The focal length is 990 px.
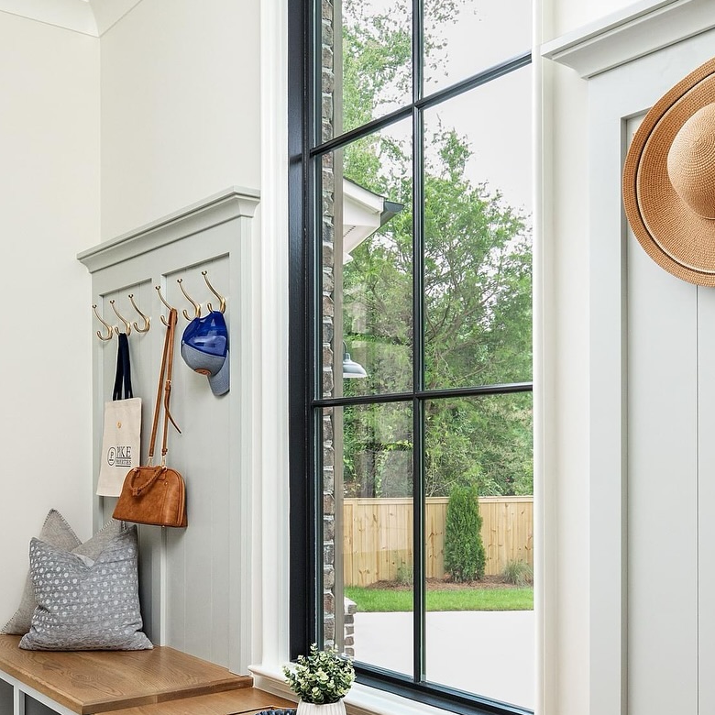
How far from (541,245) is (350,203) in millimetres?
815

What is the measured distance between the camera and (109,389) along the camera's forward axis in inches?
137

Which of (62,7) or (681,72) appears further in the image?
(62,7)

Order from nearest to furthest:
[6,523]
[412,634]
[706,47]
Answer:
1. [706,47]
2. [412,634]
3. [6,523]

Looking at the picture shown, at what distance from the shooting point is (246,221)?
2.76 metres

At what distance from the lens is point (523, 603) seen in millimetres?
2040

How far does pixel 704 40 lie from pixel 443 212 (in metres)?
0.75

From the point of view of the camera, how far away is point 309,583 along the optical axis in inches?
104

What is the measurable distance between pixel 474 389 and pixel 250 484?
2.64 ft

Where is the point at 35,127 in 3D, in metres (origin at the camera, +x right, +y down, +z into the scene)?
(-1.16, -0.83, 3.59)

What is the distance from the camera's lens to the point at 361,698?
227cm

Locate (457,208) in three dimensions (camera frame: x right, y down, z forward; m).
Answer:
(0.22, -0.33, 2.27)

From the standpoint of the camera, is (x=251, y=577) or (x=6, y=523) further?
(x=6, y=523)

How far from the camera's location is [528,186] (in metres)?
2.10

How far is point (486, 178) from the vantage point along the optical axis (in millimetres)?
2210

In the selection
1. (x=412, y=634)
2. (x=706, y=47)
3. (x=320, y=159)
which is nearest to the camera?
(x=706, y=47)

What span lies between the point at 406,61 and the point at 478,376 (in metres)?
0.80

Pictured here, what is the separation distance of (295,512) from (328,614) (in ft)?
0.94

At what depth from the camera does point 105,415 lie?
339cm

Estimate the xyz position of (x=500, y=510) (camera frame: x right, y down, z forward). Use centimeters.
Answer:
(30, 32, 211)

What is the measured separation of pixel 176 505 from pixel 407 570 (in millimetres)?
888

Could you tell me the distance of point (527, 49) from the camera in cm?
211

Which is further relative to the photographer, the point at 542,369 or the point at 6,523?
the point at 6,523
